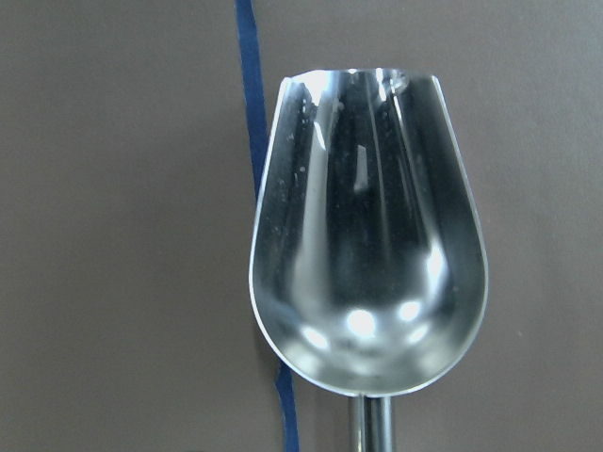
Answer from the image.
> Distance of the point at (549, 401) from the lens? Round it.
~0.22 m
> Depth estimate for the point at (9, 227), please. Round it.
~0.23 m
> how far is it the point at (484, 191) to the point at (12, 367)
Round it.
~0.26 m
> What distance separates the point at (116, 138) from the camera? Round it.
~0.22 m
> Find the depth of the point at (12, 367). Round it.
~0.23 m
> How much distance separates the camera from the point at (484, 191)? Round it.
~0.22 m
